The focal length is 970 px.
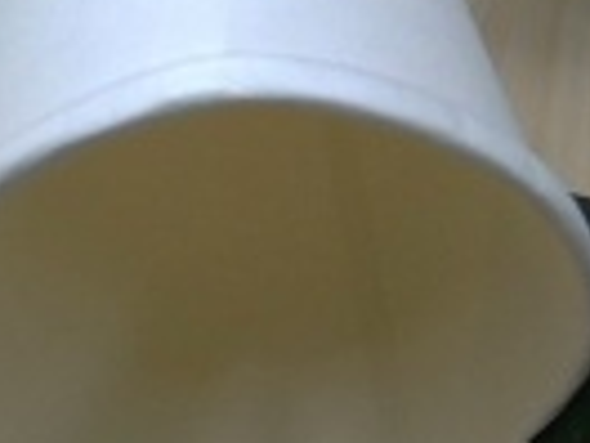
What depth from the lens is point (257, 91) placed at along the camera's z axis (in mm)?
58

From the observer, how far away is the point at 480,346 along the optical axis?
77mm

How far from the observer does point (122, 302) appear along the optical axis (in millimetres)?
68

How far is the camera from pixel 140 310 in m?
0.069

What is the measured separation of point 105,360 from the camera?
0.237 ft

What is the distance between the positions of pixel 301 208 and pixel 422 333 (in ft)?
0.054

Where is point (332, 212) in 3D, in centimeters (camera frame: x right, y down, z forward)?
(0.2, -0.1, 6.5)

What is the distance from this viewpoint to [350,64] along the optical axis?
0.063 m

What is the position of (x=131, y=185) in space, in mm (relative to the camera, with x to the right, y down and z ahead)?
(-10, -2, 61)

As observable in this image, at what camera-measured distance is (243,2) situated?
0.213 ft

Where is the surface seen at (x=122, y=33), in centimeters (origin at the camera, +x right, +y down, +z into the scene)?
(-1.2, -1.3, 6.3)

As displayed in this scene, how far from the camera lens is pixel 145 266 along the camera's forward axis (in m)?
0.066

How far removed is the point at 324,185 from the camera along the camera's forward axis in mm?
64
